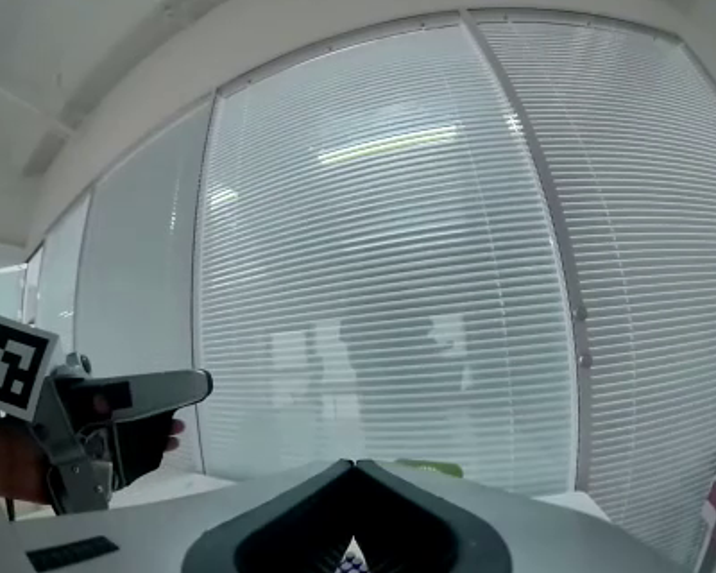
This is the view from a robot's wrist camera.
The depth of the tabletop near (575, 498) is 38.9 cm.
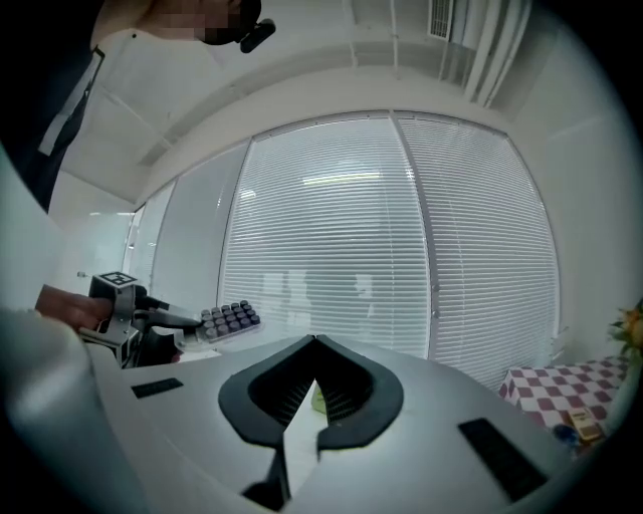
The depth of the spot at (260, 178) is 79.3 cm.
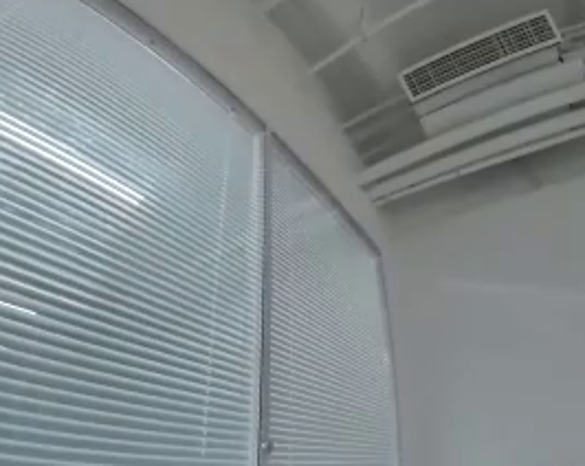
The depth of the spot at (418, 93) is 163.3 cm.
